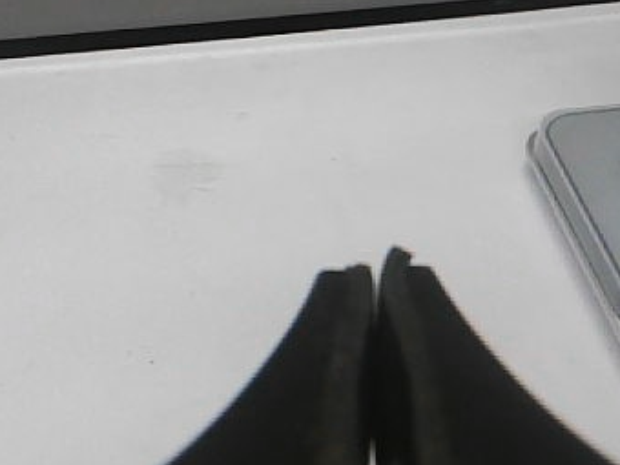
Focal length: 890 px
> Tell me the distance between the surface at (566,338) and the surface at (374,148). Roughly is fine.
16 centimeters.
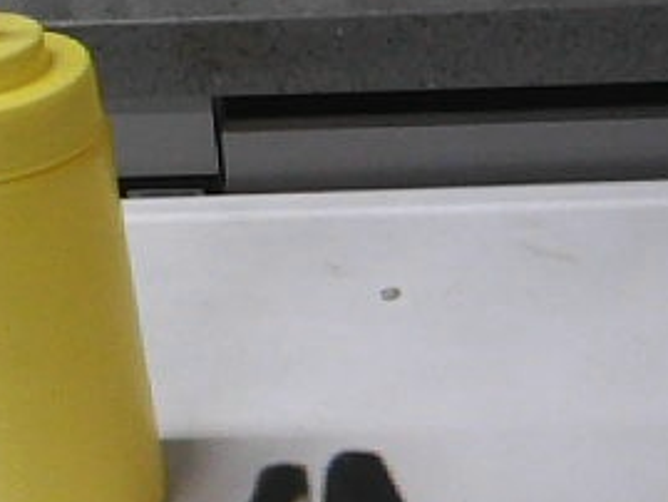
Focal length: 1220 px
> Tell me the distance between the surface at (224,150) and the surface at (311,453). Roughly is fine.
21 centimeters.
